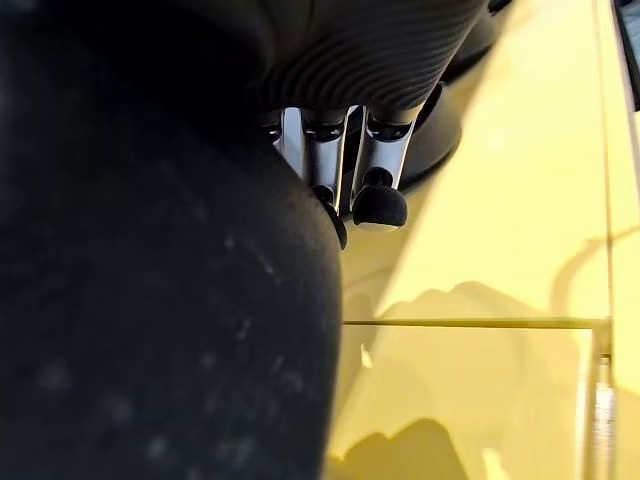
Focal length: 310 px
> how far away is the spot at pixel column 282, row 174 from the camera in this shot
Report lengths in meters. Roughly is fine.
0.06 m
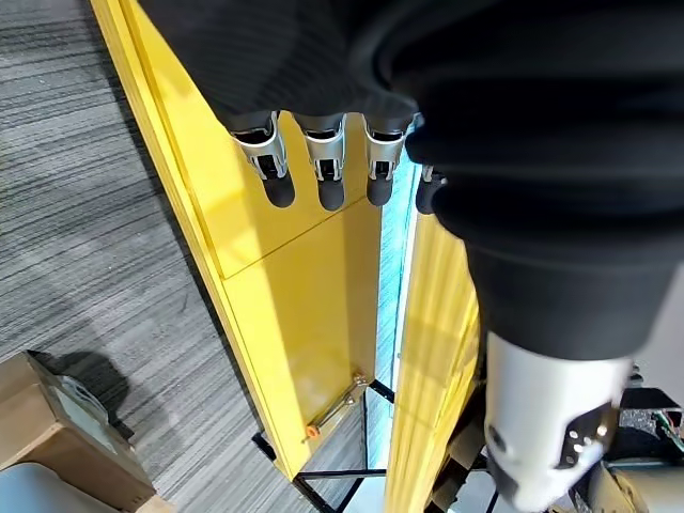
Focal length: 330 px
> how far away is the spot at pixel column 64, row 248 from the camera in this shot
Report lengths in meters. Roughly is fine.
0.54 m
